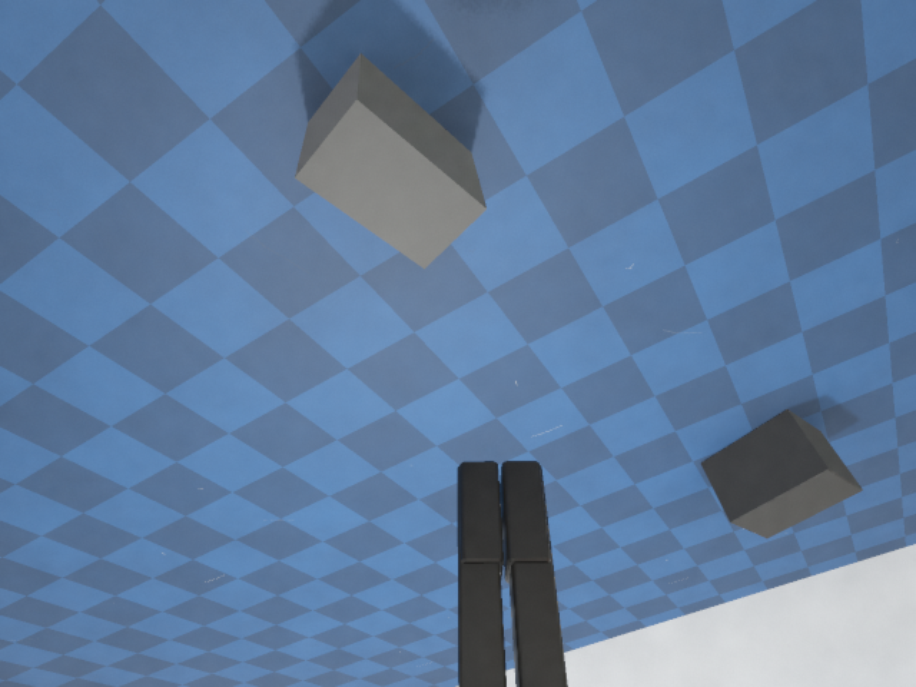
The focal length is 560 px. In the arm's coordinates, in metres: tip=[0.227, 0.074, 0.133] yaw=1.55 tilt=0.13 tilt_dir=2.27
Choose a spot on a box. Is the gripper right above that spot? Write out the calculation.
Box: pixel (779, 475)
Spot straight below the gripper: (449, 200)
Offset right in the picture ≈ 0.197 m
Offset up in the picture ≈ -0.180 m
Picture right, in the arm's axes = (cos(yaw), sin(yaw)) = (cos(1.55), sin(1.55)) = (0.021, 1.000)
Picture up, in the arm's axes = (-sin(yaw), cos(yaw)) = (-1.000, 0.021)
Move = offset right · picture right + offset up · picture up = 0.197 · (0.021, 1.000) + (-0.180) · (-1.000, 0.021) = (0.184, 0.193) m
Target = tip + move = (0.227, 0.074) + (0.184, 0.193) = (0.411, 0.267) m
Distance to move = √(0.184² + 0.193²) = 0.267 m
Lined up (within 0.02 m)? 0.267 ≥ 0.02, so no
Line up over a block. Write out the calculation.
Block: pixel (390, 165)
Spot straight below the gripper: (449, 200)
Offset right in the picture ≈ -0.022 m
Offset up in the picture ≈ 0.037 m
Picture right, in the arm's axes = (cos(yaw), sin(yaw)) = (cos(1.55), sin(1.55)) = (0.021, 1.000)
Picture up, in the arm's axes = (-sin(yaw), cos(yaw)) = (-1.000, 0.021)
Move = offset right · picture right + offset up · picture up = -0.022 · (0.021, 1.000) + 0.037 · (-1.000, 0.021) = (-0.037, -0.021) m
Target = tip + move = (0.227, 0.074) + (-0.037, -0.021) = (0.190, 0.053) m
Distance to move = √((-0.037)² + (-0.021)²) = 0.043 m
Lined up already (within 0.02 m)? 0.043 ≥ 0.02, so no
